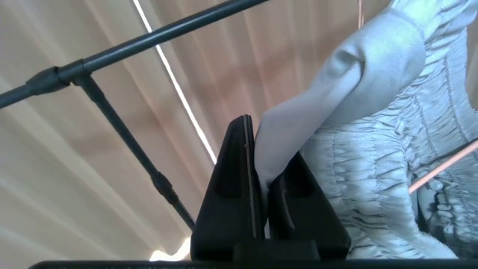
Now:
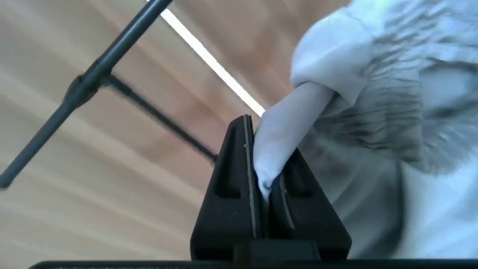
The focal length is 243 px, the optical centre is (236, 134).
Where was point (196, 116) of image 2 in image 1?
[143, 125]
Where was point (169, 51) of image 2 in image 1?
[142, 61]
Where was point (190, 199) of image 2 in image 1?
[105, 201]
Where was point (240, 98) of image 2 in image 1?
[191, 123]
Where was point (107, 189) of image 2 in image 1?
[13, 169]
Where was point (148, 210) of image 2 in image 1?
[53, 202]
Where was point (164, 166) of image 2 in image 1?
[91, 162]
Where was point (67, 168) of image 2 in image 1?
out of view
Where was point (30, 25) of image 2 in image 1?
out of view
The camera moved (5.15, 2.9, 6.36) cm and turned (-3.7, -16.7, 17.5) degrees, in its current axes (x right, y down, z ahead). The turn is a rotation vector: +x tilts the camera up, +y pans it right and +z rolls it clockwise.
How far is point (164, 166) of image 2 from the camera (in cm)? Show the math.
Match in image 1: (91, 162)
Lens distortion: small
Corrected for the turn = (91, 162) rotated by (3.7, 16.7, -17.5) degrees = (185, 171)
Parallax in x = 185 - 164 = 21 px
Pixels from centre = 185 - 236 = -51 px
Depth = (focal length * move right - pixels from centre * move ahead) / parallax = (243 * 5.15 - (-51) * 6.36) / 21 = (1251.45 - (-324.36)) / 21 = 1575.81 / 21 = 75.0 cm
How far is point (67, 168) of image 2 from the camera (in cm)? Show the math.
Match in image 1: out of view, so can't triangulate
Estimated depth ~ 70.5 cm
